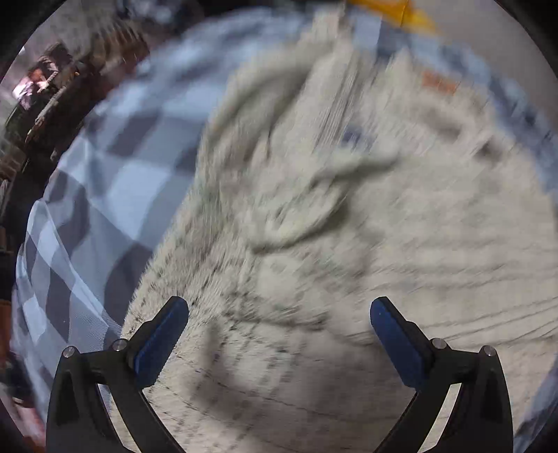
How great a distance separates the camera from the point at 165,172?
0.299 meters

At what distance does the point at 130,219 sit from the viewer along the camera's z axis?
27.1cm

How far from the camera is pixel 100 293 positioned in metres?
0.237

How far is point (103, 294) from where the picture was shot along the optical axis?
23.5cm

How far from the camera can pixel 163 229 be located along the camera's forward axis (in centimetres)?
25.9

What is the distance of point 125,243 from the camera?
0.845ft

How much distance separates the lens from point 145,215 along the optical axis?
0.270 meters

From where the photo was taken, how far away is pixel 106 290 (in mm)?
237
